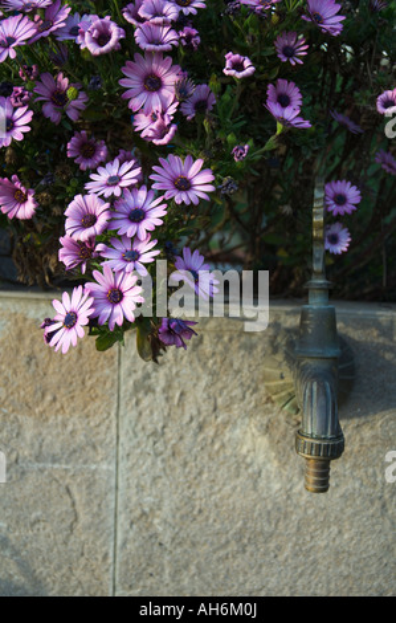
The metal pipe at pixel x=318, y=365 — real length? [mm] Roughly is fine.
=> 255 mm.
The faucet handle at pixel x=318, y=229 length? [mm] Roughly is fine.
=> 83 mm.
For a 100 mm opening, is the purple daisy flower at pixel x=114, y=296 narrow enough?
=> Yes.
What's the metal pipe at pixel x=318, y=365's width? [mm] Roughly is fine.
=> 33 mm.
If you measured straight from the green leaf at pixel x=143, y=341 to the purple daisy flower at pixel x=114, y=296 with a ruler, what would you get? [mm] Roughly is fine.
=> 59 mm.
